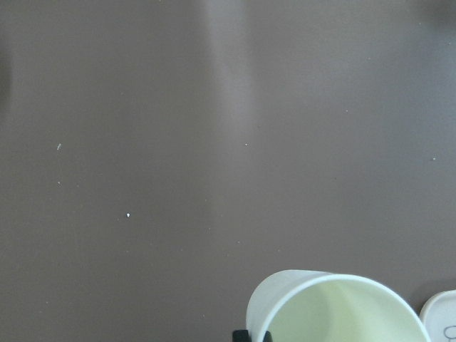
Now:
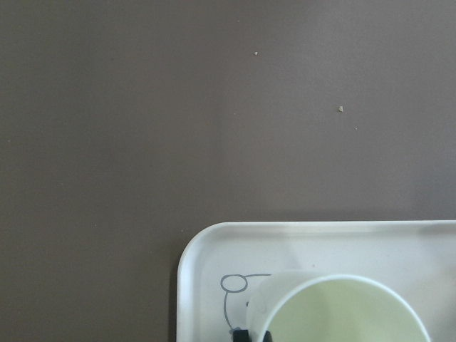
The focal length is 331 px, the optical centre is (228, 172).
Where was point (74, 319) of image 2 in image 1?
out of view
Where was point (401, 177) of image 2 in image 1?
out of view
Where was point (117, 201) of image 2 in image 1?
hidden
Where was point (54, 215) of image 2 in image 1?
hidden
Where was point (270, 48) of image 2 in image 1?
[441, 152]
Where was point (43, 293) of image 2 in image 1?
out of view
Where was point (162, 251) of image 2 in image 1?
hidden
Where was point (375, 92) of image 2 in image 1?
out of view
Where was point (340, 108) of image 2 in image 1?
out of view
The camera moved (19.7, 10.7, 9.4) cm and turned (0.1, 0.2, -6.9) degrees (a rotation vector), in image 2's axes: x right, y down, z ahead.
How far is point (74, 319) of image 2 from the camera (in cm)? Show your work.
Same point in image 1: out of view, so can't triangulate
Estimated depth ≈ 22.1 cm
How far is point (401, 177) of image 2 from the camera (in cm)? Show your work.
Same point in image 1: out of view, so can't triangulate
Estimated depth ≈ 25.6 cm
